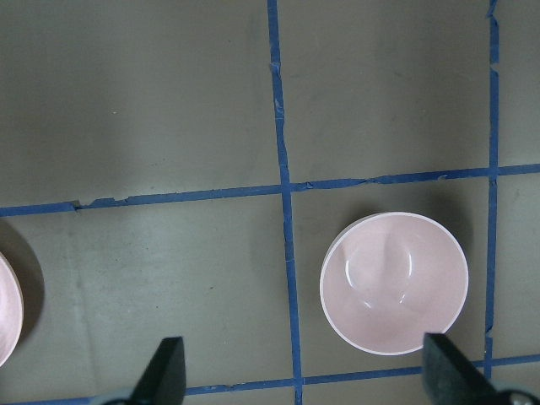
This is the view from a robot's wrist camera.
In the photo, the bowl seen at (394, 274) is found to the right of the gripper.
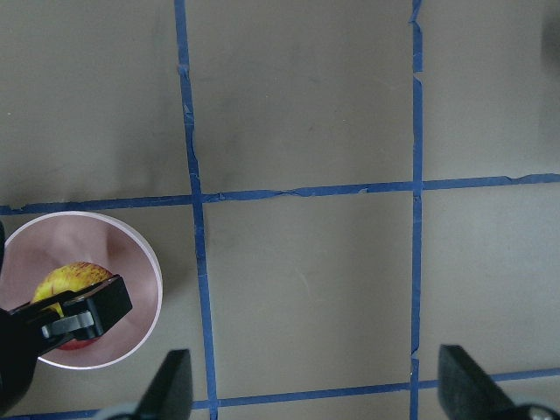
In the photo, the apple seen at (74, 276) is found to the left of the gripper.
